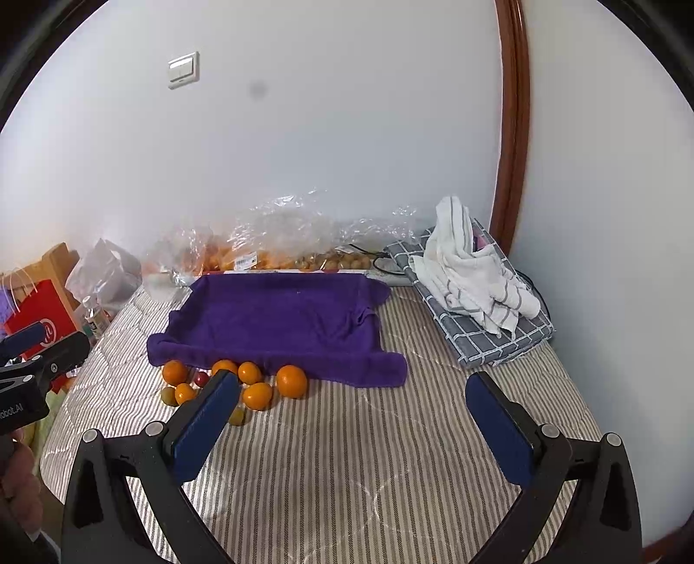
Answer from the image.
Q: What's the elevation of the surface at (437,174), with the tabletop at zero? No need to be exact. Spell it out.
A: Twenty centimetres
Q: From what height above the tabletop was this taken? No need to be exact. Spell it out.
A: Twenty-nine centimetres
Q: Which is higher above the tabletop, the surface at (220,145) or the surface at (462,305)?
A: The surface at (220,145)
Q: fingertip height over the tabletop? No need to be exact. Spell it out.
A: Nineteen centimetres
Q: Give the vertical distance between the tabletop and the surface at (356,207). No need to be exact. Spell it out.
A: Eleven centimetres
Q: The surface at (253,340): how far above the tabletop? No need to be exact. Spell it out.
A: Zero centimetres
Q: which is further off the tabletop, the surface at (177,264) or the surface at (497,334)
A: The surface at (177,264)
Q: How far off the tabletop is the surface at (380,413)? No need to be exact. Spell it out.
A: Zero centimetres
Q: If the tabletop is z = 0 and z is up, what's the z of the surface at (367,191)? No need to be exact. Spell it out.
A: Fifteen centimetres
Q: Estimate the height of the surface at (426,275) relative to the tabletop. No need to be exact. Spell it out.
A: Six centimetres
